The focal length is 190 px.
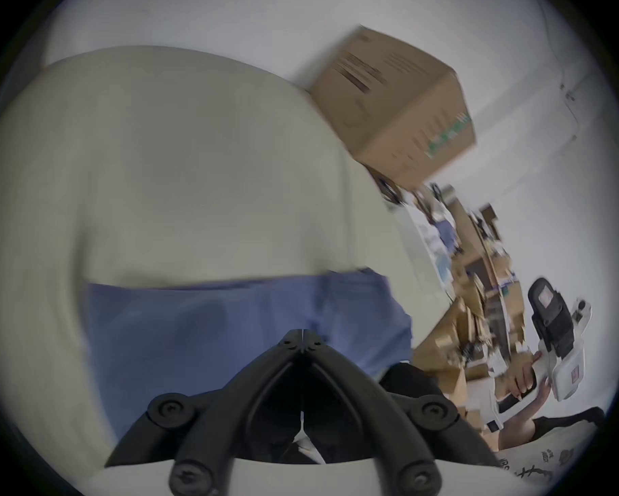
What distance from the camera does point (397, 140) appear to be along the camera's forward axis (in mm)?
573

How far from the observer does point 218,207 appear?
0.229 meters

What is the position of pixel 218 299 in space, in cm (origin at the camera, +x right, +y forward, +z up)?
(-9.4, 18.0, -5.3)

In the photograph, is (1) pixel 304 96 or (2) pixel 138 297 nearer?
(2) pixel 138 297

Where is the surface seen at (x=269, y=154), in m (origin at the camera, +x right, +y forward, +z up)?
(-0.078, 0.343, 0.182)

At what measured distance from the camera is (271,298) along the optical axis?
0.215 metres

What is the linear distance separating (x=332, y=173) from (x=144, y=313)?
0.465m

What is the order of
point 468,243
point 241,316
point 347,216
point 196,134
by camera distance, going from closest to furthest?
1. point 241,316
2. point 196,134
3. point 347,216
4. point 468,243

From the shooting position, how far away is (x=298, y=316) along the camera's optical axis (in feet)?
0.729

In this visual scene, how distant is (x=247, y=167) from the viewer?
294 millimetres

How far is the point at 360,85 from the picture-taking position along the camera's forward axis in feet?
1.870

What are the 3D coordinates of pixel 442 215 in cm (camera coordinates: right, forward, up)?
(68.1, 82.7, 16.4)

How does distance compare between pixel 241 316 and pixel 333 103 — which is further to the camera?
pixel 333 103

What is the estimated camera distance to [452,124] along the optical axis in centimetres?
50.7

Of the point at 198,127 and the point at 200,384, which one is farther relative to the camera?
the point at 198,127

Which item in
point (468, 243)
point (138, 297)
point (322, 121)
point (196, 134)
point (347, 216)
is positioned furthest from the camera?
point (468, 243)

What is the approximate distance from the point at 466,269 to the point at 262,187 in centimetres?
159.7

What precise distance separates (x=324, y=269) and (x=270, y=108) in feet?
1.569

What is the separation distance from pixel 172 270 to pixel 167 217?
0.065 m

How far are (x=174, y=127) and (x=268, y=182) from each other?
0.666 feet

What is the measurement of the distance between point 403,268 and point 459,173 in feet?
7.969

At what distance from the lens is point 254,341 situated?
0.182 meters

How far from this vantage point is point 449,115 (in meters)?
0.468
